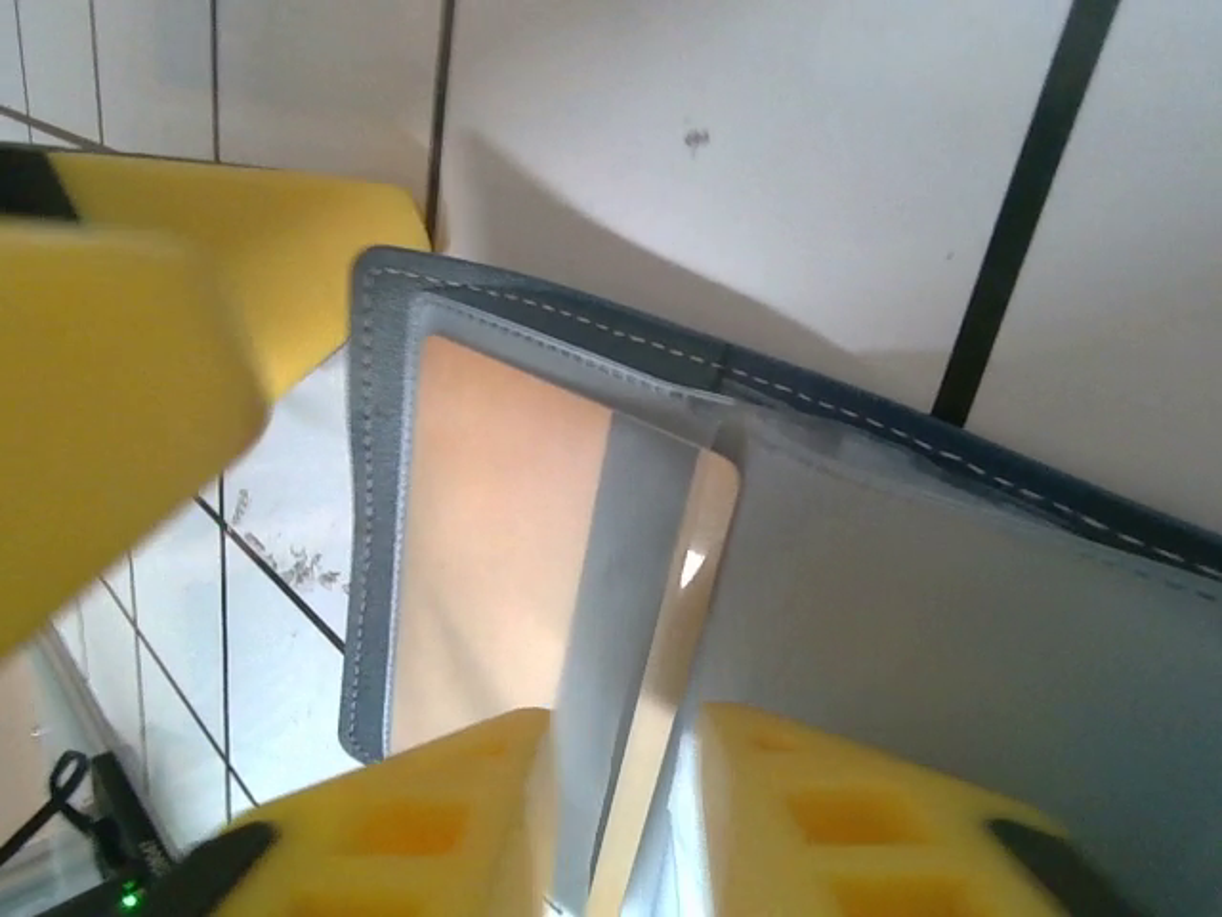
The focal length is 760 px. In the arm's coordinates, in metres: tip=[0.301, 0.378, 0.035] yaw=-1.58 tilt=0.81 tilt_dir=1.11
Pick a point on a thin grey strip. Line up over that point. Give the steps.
Thin grey strip: pixel (621, 631)
Going straight down, the gripper lands at: (691, 709)
Gap right in the image ≈ -0.011 m
Gap up in the image ≈ 0.009 m
Image right, in the arm's axes = (cos(yaw), sin(yaw)) = (cos(-1.58), sin(-1.58)) = (-0.009, -1.000)
Image up, in the arm's axes = (-sin(yaw), cos(yaw)) = (1.000, -0.009)
Move = gap right · image right + gap up · image up = -0.011 · (-0.009, -1.000) + 0.009 · (1.000, -0.009) = (0.009, 0.011) m
Goal = tip + move = (0.301, 0.378) + (0.009, 0.011) = (0.310, 0.389) m
Distance to move = √(0.009² + 0.011²) = 0.014 m
Lined up already (within 0.02 m)? 0.014 < 0.02, so yes
